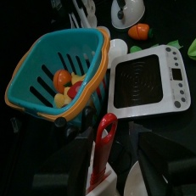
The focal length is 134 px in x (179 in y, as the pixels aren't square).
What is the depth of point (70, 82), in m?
0.417
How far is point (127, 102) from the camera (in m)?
0.314
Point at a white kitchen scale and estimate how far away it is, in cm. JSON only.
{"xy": [148, 81], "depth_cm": 31.6}
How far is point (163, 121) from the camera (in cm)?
30.4
